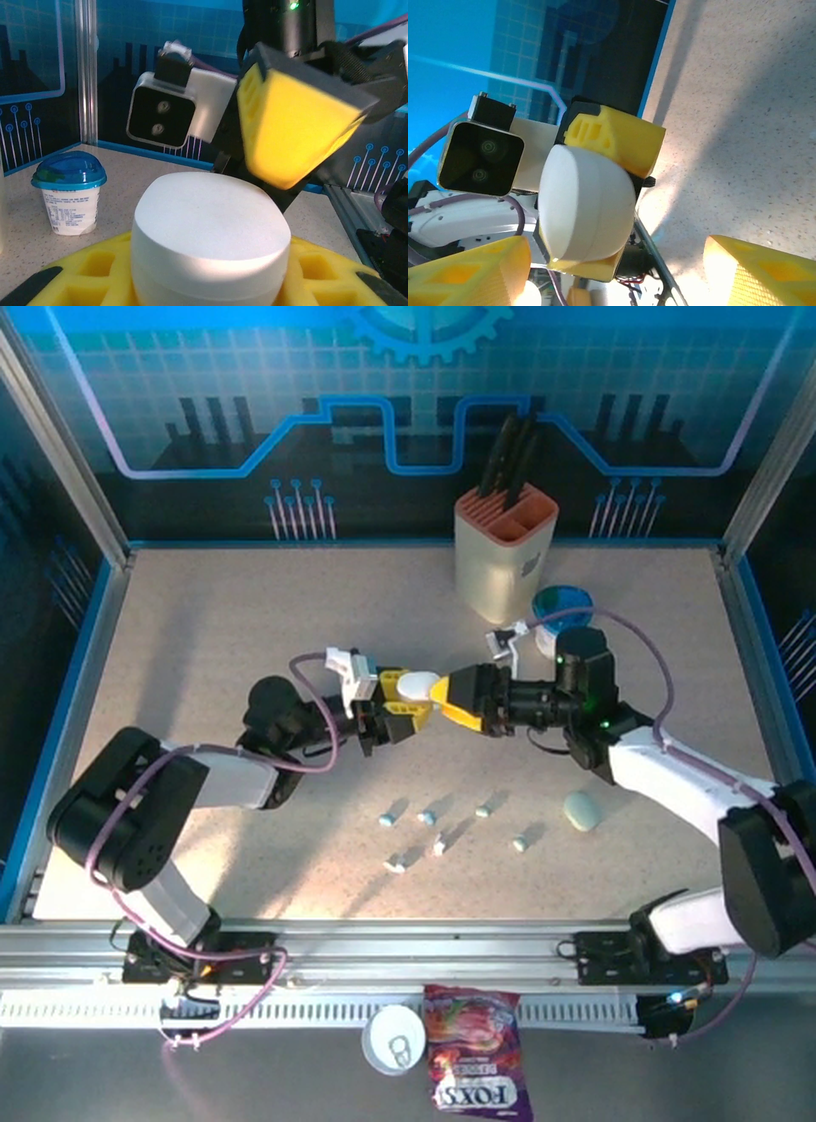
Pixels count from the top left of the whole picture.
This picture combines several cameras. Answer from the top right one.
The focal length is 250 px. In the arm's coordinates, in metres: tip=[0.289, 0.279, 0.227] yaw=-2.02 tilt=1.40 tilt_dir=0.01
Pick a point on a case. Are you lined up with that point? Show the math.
Case: pixel (586, 210)
Going straight down, the gripper lands at: (616, 248)
Gap right in the picture ≈ 0.017 m, after correcting for the viewing angle (in raw pixels, the point is left of the landing spot)
Gap up in the picture ≈ 0.006 m
Picture right, in the arm's axes = (cos(yaw), sin(yaw)) = (cos(-2.02), sin(-2.02)) = (-0.434, -0.901)
Picture up, in the arm's axes = (-sin(yaw), cos(yaw)) = (0.901, -0.434)
Move = gap right * picture right + gap up * picture up = 0.017 * (-0.434, -0.901) + 0.006 * (0.901, -0.434) = (-0.002, -0.018) m
New position = tip + move = (0.289, 0.279) + (-0.002, -0.018) = (0.287, 0.261) m
Length of the move = sqrt((-0.002)^2 + (-0.018)^2) = 0.018 m
Lined up (within 0.02 m)? 0.018 < 0.02, so yes
